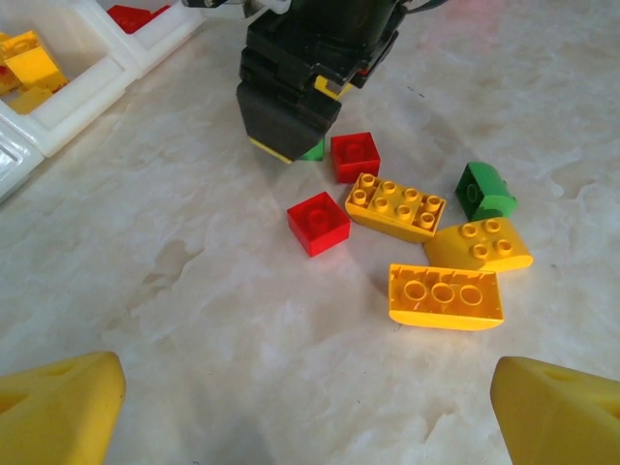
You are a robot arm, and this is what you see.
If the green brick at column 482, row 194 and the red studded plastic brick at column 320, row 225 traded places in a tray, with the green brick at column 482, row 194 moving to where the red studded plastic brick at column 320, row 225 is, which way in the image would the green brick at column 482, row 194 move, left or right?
Left
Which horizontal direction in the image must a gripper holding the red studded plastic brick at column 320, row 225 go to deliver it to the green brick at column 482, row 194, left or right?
Right
